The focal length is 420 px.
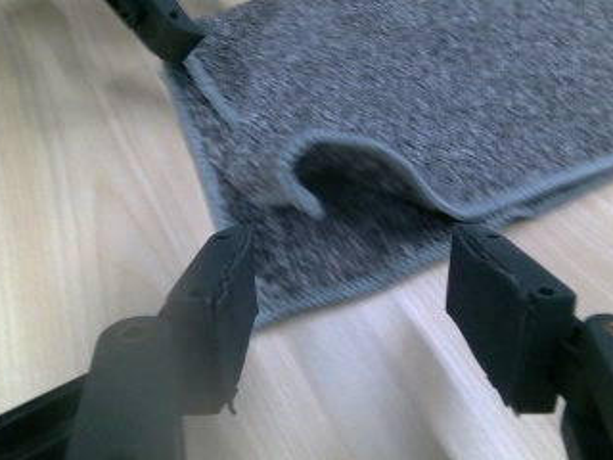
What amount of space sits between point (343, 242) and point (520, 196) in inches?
2.69

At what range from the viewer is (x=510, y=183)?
0.153 meters

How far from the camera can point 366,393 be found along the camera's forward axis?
0.380 ft

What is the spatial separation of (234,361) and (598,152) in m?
0.161

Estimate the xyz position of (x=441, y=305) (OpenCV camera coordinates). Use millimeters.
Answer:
(42, 24, 129)

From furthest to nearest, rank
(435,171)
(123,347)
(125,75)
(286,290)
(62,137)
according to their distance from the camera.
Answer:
1. (125,75)
2. (62,137)
3. (435,171)
4. (286,290)
5. (123,347)

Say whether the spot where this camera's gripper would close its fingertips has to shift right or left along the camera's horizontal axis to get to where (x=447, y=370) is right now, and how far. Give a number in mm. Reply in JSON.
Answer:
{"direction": "right", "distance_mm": 29}

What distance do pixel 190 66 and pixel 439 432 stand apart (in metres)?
0.175

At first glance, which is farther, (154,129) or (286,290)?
(154,129)

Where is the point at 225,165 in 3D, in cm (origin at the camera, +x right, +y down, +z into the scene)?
(-3.1, -2.5, 16.0)

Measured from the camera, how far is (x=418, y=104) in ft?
0.560

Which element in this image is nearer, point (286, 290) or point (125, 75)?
point (286, 290)

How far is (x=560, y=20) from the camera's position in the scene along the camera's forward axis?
0.642 feet

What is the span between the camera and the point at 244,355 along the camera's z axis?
0.086m

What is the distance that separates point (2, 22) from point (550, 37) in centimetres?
27.8

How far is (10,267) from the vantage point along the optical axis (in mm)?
142

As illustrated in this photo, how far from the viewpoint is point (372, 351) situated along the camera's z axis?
12.2 cm

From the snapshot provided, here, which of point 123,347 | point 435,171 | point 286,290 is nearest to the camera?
point 123,347

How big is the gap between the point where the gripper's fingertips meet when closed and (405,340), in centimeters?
3.4

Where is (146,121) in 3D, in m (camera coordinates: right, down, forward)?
(-0.068, -0.046, 0.179)

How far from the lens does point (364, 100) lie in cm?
17.3

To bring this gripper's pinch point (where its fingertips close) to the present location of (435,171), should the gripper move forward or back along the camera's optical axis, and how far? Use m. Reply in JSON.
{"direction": "forward", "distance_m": 0.042}

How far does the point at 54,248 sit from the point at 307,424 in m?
0.104

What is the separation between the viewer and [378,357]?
12.1 cm

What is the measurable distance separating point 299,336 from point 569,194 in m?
0.112

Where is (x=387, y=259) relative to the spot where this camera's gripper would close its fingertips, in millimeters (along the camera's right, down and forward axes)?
(15, 3, 25)

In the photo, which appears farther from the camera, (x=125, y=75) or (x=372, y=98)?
(x=125, y=75)
